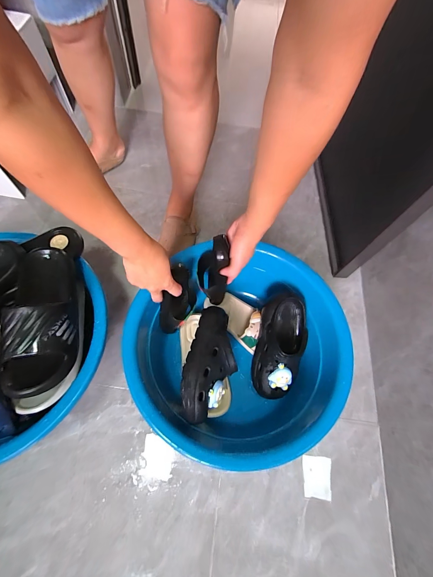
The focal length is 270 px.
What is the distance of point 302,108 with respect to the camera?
0.273 m

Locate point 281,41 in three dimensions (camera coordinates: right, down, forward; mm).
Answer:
(59, -225, 245)

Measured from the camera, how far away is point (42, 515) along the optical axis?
0.547m

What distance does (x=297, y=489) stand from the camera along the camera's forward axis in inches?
22.98

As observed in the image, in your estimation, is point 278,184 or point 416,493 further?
point 416,493

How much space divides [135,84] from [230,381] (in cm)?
120.3

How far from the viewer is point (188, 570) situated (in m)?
0.526

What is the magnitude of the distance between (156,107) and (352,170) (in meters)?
0.870

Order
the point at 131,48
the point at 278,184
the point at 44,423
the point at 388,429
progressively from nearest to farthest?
the point at 278,184, the point at 44,423, the point at 388,429, the point at 131,48

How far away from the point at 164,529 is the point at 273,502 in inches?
9.08

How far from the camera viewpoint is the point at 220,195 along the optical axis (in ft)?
2.946

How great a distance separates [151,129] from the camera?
0.984 meters

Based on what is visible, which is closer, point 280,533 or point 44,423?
point 44,423

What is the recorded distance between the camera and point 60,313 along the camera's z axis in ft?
1.516

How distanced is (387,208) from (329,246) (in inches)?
9.24

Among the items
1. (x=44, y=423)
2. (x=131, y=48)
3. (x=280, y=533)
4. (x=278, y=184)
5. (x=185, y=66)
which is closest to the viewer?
(x=278, y=184)

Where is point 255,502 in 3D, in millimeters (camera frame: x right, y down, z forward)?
(82, 453, 569)

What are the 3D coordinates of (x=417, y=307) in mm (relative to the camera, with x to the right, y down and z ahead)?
(430, 41, 577)

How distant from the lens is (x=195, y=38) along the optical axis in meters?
0.380

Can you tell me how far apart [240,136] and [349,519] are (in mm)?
1133

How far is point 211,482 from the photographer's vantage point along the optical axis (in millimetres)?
586

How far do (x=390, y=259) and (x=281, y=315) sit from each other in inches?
13.19

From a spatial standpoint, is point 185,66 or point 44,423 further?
point 44,423
